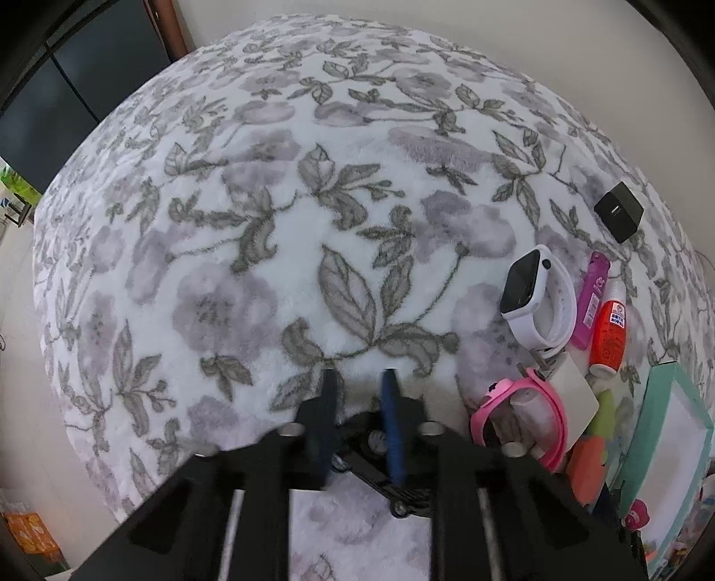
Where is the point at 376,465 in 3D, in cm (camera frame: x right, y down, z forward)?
(0.9, 6.9, 10.5)

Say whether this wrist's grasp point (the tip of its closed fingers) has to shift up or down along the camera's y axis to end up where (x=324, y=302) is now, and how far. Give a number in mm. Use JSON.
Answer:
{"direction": "up", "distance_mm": 37}

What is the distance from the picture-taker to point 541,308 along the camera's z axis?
148 mm

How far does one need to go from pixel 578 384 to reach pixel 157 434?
0.855 feet

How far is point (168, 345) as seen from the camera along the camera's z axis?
0.148 metres

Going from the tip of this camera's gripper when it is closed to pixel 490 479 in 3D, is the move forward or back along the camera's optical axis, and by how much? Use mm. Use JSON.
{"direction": "back", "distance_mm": 69}

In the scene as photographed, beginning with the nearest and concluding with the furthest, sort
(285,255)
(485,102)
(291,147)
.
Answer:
(285,255) → (291,147) → (485,102)

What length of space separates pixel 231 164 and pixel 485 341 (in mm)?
226

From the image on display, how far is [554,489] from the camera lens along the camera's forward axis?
44 millimetres

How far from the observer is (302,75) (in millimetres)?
225

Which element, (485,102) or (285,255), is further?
(485,102)

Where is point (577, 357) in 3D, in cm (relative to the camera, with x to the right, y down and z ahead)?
(14.9, 3.4, 13.9)

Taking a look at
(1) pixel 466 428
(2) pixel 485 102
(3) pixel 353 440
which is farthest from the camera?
(2) pixel 485 102

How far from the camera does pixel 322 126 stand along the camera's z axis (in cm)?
19.1

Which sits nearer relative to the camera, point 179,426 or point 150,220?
point 179,426

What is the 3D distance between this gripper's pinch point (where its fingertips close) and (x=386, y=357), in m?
0.023

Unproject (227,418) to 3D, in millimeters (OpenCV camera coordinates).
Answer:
(-74, 64, 137)

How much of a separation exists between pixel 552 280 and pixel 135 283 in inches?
11.73

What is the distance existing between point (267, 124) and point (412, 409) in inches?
9.78

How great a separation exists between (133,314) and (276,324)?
0.120 metres

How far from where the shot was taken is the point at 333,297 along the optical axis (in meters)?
0.154

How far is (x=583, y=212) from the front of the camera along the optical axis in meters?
0.167

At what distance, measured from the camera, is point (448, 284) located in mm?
155

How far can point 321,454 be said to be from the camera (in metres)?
0.072

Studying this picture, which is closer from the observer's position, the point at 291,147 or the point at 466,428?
the point at 466,428

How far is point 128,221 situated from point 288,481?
256 millimetres

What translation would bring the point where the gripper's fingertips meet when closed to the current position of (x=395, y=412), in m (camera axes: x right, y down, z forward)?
(0.014, 0.002, -0.040)
